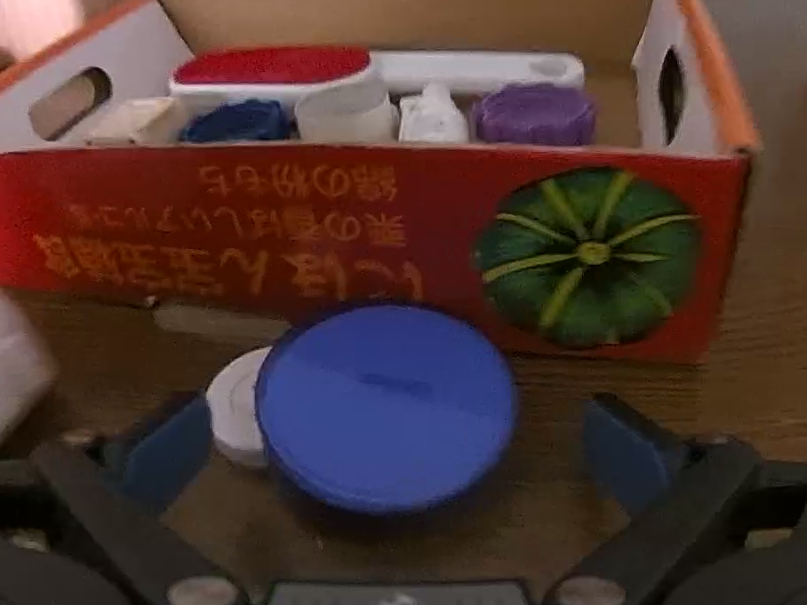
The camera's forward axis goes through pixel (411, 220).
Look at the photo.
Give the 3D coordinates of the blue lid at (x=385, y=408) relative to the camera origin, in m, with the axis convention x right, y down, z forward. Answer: -0.004, 0.040, 0.158
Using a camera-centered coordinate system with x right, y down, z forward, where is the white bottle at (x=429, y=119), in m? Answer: 0.011, -0.050, 0.263
